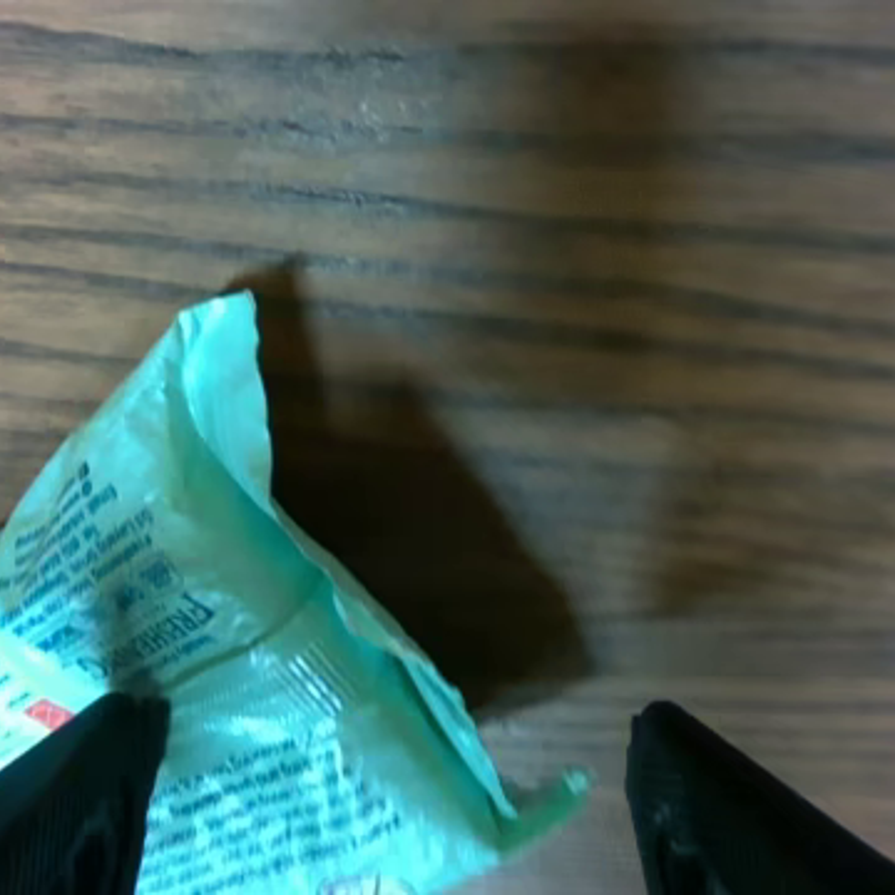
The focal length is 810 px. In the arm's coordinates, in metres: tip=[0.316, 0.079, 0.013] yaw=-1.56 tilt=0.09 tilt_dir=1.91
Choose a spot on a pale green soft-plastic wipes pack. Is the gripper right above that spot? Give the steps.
Pale green soft-plastic wipes pack: at (150, 585)
Going straight down, the gripper lands at: (393, 739)
Error right in the picture ≈ -0.027 m
Error up in the picture ≈ 0.020 m
Picture right, in the arm's axes = (cos(yaw), sin(yaw)) = (cos(-1.56), sin(-1.56)) = (0.011, -1.000)
Picture up, in the arm's axes = (-sin(yaw), cos(yaw)) = (1.000, 0.011)
Move = error right × picture right + error up × picture up = -0.027 × (0.011, -1.000) + 0.020 × (1.000, 0.011) = (0.020, 0.027) m
Goal = tip + move = (0.316, 0.079) + (0.020, 0.027) = (0.336, 0.106) m
Distance to move = √(0.020² + 0.027²) = 0.034 m
Lined up (within 0.02 m)? 0.034 ≥ 0.02, so no
